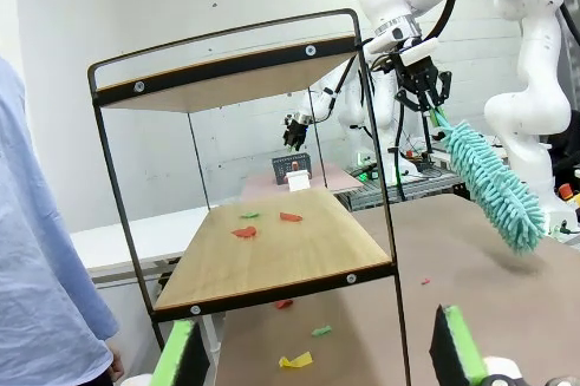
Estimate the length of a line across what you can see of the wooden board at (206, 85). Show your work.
Real size ≈ 19.0 cm
Opposite edges: (106, 106), (352, 55)
Apparent size = √((352 - 106)² + (106 - 55)²) = 251 px
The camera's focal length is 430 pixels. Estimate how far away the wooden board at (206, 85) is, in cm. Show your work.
Depth = focal length · real size / apparent size = 430 · 19.0 / 251 = 32.5 cm
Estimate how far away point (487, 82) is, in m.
3.72
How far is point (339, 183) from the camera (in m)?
2.07
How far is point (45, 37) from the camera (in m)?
1.98
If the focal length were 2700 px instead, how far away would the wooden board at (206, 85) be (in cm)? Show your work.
Depth = focal length · real size / apparent size = 2700 · 19.0 / 251 = 204.4 cm
